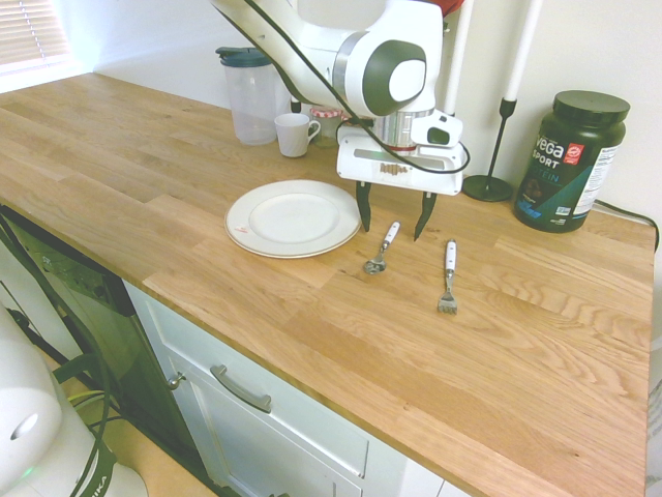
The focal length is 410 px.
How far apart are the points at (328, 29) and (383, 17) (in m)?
0.068
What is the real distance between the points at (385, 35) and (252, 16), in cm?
14.6
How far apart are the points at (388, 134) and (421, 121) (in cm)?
4.8
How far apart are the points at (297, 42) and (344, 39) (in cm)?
6.2
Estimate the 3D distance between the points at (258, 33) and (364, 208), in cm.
32.6
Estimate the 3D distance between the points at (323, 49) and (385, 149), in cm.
18.1
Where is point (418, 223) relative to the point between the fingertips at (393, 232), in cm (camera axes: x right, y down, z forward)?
3.4, -1.4, -4.1
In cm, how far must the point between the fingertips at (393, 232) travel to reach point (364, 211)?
6.3
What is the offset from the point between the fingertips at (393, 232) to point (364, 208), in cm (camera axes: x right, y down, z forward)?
-5.2, -4.0, -1.6
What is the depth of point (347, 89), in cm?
47.6
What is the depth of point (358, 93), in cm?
46.8
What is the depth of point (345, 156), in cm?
64.7
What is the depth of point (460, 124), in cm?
58.1
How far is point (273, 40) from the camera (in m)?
0.468
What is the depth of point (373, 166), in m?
0.637
